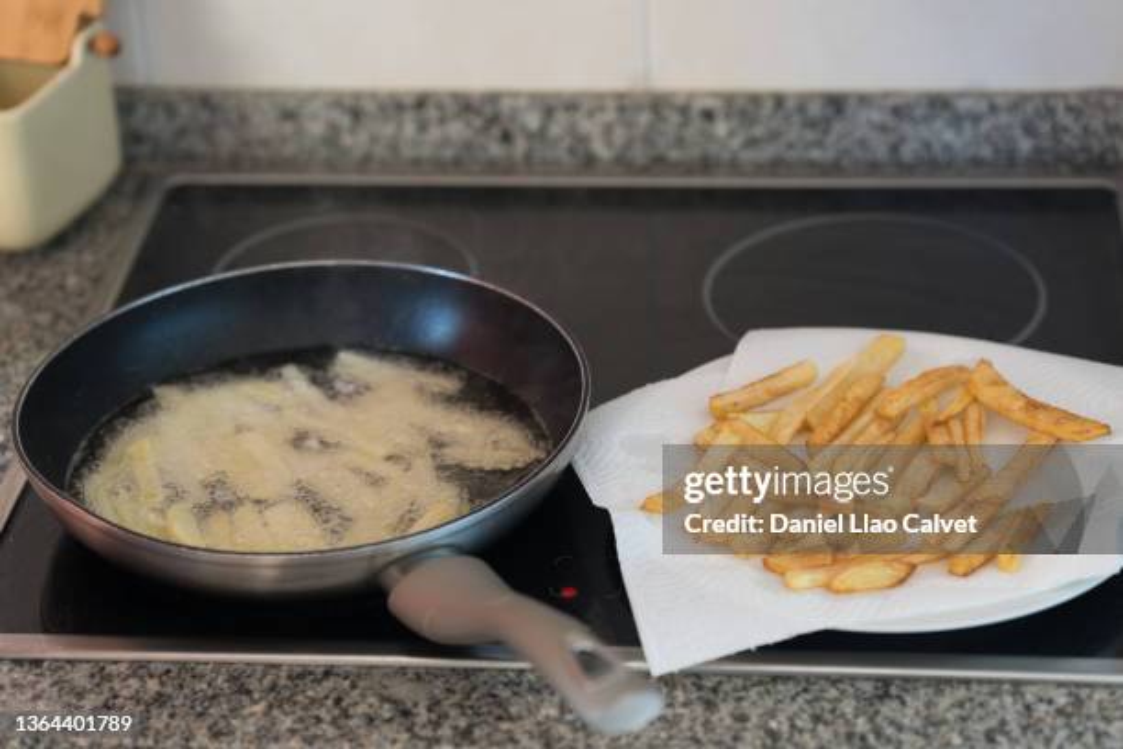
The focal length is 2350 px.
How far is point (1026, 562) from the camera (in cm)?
109.0
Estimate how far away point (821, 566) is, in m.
1.091
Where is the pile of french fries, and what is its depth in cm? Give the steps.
Pixel: (894, 423)
Edges: (696, 437), (1107, 434)
Apparent span = √((1107 − 696)² + (437 − 434)²) = 411 px
Physical span ≈ 20.7 cm
Distance from the camera = focal length × physical span / apparent span = 2350 × 20.7 / 411 = 118.4 cm
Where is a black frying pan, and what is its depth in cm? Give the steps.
Pixel: (344, 324)
Edges: (79, 335), (657, 693)
Apparent span = √((657 − 79)² + (693 − 335)²) = 680 px
Physical span ≈ 36.3 cm
Distance from the camera = focal length × physical span / apparent span = 2350 × 36.3 / 680 = 125.4 cm
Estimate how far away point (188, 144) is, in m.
1.564
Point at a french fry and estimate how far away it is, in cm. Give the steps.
Pixel: (1030, 408)
Edges: (969, 380), (1107, 434)
Apparent span = √((1107 − 969)² + (434 − 380)²) = 148 px
Physical span ≈ 7.3 cm
Distance from the camera = focal length × physical span / apparent span = 2350 × 7.3 / 148 = 115.9 cm
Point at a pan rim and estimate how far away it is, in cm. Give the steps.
Pixel: (307, 553)
Edges: (15, 437), (588, 404)
Apparent span = √((588 − 15)² + (437 − 404)²) = 574 px
Physical span ≈ 26.1 cm
Distance from the camera = focal length × physical span / apparent span = 2350 × 26.1 / 574 = 106.9 cm
